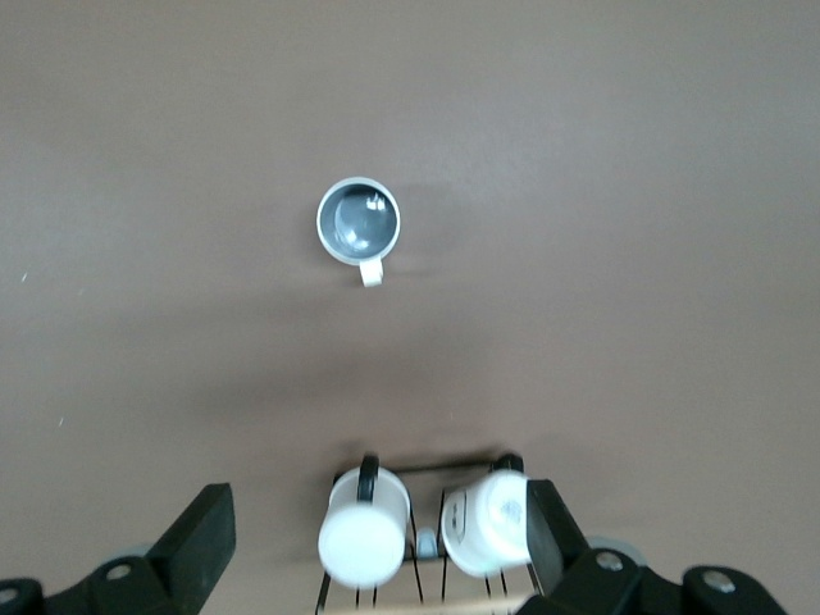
Query: need width of the cup near column 363, row 534
Result: Width-wise, the cup near column 363, row 534 comes in at 0.08 m.
